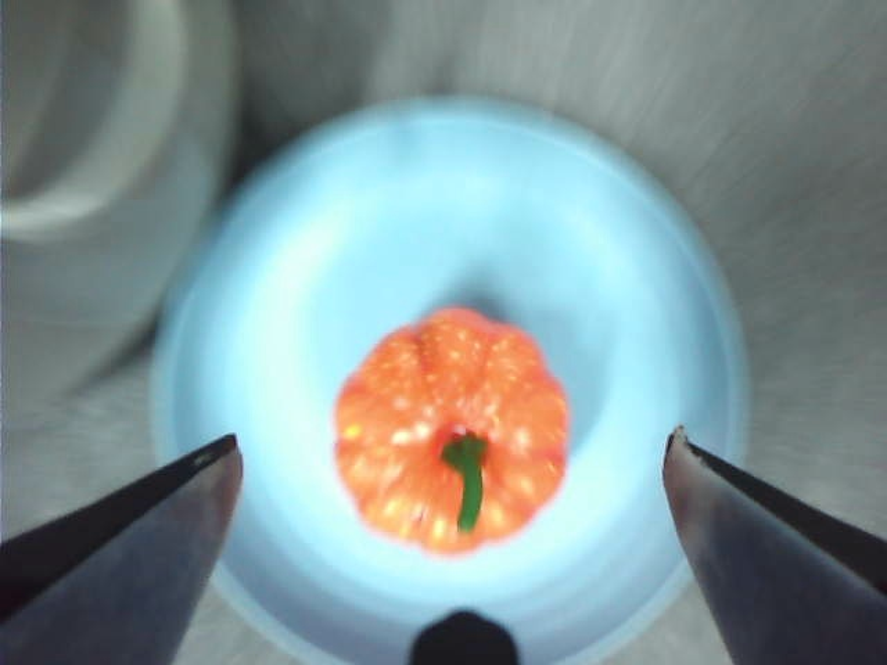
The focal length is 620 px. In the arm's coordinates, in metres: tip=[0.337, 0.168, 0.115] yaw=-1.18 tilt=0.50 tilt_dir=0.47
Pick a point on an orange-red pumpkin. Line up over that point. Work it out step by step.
Orange-red pumpkin: at (453, 431)
Where the gripper would land: (459, 441)
Offset right in the picture ≈ -0.002 m
Offset up in the picture ≈ 0.003 m
Picture right, in the arm's axes = (cos(yaw), sin(yaw)) = (cos(-1.18), sin(-1.18)) = (0.381, -0.925)
Picture up, in the arm's axes = (-sin(yaw), cos(yaw)) = (0.925, 0.381)
Move = offset right × picture right + offset up × picture up = -0.002 × (0.381, -0.925) + 0.003 × (0.925, 0.381) = (0.002, 0.003) m
Goal = tip + move = (0.337, 0.168) + (0.002, 0.003) = (0.339, 0.171) m
Distance to move = √(0.002² + 0.003²) = 0.004 m
Lined up before moving (within 0.02 m)? 0.004 < 0.02, so yes
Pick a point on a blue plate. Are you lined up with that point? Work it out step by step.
Blue plate: at (417, 223)
Where the gripper would land: (459, 441)
Offset right in the picture ≈ -0.018 m
Offset up in the picture ≈ 0.080 m
Picture right, in the arm's axes = (cos(yaw), sin(yaw)) = (cos(-1.18), sin(-1.18)) = (0.381, -0.925)
Picture up, in the arm's axes = (-sin(yaw), cos(yaw)) = (0.925, 0.381)
Move = offset right × picture right + offset up × picture up = -0.018 × (0.381, -0.925) + 0.080 × (0.925, 0.381) = (0.067, 0.047) m
Goal = tip + move = (0.337, 0.168) + (0.067, 0.047) = (0.404, 0.215) m
Distance to move = √(0.067² + 0.047²) = 0.082 m
Lined up (within 0.02 m)? 0.082 ≥ 0.02, so no
